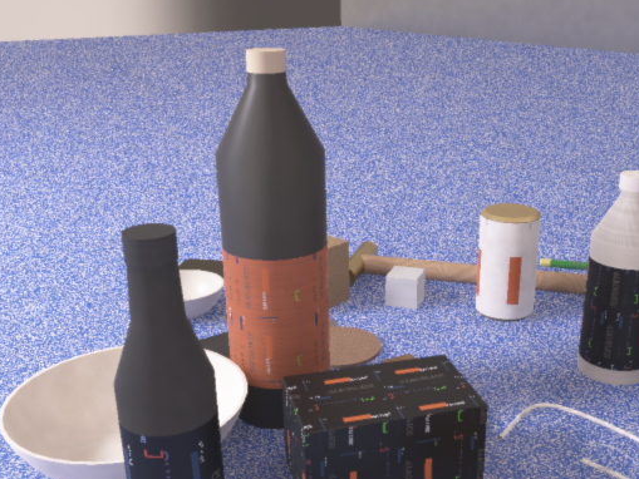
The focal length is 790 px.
camera depth of the can at pixel (507, 261) (millimetres)	844
nearest pick (the cube at pixel (404, 287), pixel (409, 421))	pixel (409, 421)
range the can at pixel (507, 261) to the cube at pixel (404, 287) (millimetres)	127
pixel (588, 321) ↔ pixel (139, 475) distance (millimetres)	453
